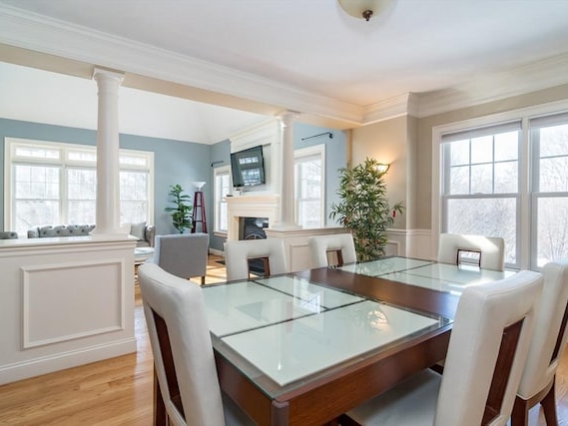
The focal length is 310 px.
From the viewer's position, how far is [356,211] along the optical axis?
3.84 m

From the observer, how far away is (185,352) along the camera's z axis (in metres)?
0.90

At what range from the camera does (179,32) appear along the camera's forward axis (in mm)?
2399

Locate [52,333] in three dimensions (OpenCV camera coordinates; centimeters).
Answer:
(-168, 88, 222)

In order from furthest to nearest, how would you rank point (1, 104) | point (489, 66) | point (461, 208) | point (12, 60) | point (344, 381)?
1. point (1, 104)
2. point (461, 208)
3. point (489, 66)
4. point (12, 60)
5. point (344, 381)

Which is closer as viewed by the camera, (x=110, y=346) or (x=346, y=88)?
(x=110, y=346)

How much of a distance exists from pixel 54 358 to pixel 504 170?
14.4 ft

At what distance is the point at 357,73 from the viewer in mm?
3180

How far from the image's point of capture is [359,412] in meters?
1.13

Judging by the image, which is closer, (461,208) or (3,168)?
(461,208)

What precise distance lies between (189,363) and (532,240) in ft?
11.4

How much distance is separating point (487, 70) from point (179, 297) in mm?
3613

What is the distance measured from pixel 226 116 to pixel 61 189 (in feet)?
11.8

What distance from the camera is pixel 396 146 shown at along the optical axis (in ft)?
12.9

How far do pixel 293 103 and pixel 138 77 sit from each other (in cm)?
166

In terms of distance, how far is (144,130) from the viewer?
22.5 ft

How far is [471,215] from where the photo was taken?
359cm

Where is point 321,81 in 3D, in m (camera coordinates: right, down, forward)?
(0.41, -1.42, 3.36)

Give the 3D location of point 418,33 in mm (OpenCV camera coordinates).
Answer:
(1045, -1397, 2445)

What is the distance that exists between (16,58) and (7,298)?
68.5 inches

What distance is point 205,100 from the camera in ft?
10.6

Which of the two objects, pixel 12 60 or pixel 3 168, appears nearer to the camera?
pixel 12 60

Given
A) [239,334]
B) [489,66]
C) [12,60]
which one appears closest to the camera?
[239,334]
